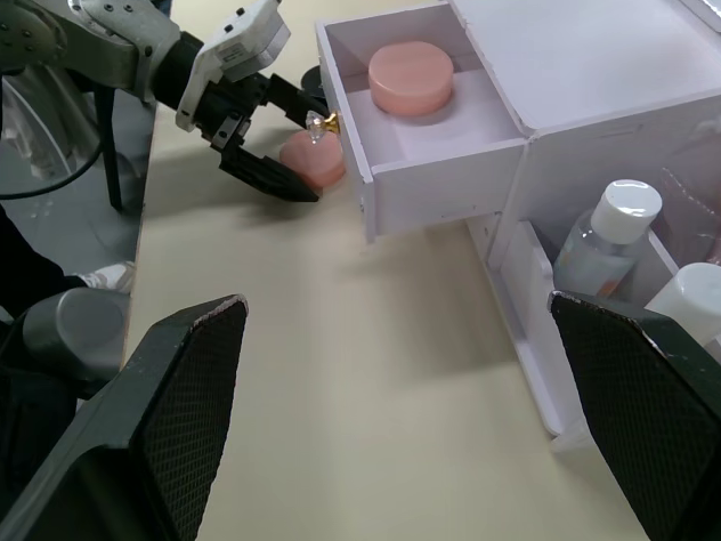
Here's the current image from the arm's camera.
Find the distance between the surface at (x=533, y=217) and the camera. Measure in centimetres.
24.5 centimetres.

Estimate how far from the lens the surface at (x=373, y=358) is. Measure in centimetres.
27.3 centimetres.

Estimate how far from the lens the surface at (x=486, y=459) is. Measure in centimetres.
23.8 centimetres.

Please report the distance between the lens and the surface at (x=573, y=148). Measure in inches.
8.2 inches.

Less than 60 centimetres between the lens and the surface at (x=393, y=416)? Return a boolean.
True

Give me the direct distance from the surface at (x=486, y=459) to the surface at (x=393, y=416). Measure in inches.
2.1 inches.

